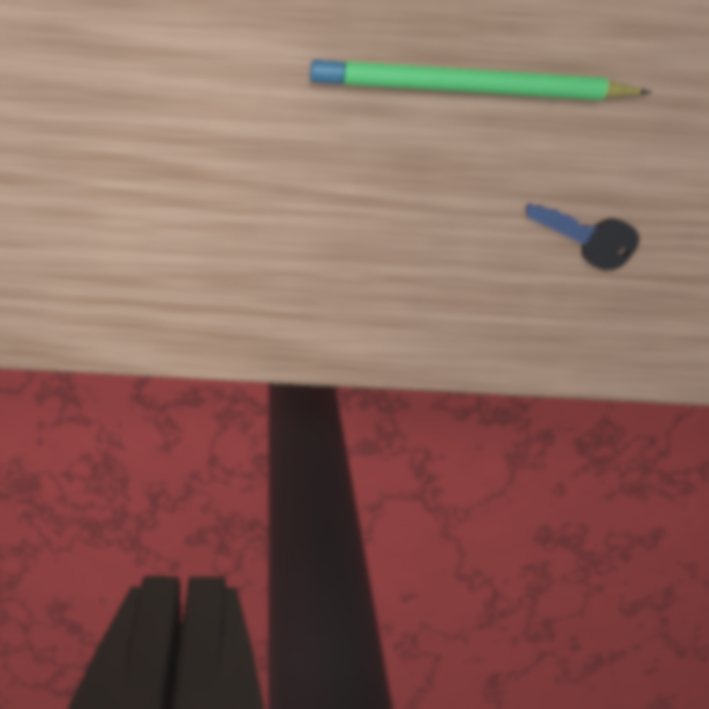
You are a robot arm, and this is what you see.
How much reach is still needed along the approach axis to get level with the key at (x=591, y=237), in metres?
0.216 m
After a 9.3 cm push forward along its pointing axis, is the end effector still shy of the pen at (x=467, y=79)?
Yes
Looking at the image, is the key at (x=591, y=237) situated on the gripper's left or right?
Right
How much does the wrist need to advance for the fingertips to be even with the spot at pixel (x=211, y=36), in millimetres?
220 mm
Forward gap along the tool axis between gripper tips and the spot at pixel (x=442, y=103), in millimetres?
219 mm
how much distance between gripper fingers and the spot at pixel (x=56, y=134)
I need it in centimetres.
23.8 cm
